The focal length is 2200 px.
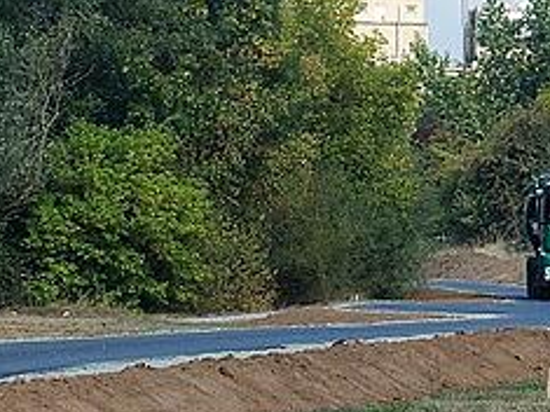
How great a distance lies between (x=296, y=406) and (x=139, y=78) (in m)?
29.9

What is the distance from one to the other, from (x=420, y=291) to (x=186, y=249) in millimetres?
15377

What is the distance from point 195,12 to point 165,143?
217 inches

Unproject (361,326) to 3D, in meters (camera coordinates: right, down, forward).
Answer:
(1.93, 2.69, 48.92)

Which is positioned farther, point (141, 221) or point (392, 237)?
point (392, 237)

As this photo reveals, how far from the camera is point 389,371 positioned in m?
38.0

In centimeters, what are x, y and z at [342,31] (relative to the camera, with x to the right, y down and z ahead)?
(239, -614, 7740)

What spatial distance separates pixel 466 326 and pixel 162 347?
372 inches

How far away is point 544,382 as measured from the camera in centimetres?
3834

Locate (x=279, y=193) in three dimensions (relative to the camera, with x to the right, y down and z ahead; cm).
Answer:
(14, -39, 6646)

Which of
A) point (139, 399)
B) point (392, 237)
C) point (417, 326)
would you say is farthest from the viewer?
point (392, 237)

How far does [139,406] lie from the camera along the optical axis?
103 feet

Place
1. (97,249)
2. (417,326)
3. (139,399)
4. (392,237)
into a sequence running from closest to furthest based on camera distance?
1. (139,399)
2. (417,326)
3. (97,249)
4. (392,237)

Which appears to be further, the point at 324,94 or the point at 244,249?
the point at 324,94

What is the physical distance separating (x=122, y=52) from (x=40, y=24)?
2485 mm

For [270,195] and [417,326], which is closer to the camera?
[417,326]

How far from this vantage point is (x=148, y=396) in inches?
1260

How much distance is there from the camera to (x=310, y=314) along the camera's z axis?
2190 inches

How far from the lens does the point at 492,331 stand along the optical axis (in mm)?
44387

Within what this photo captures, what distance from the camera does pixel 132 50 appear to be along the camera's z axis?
208 feet

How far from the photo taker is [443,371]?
3913cm

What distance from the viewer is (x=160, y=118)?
210 feet

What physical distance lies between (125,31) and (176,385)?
3177 cm
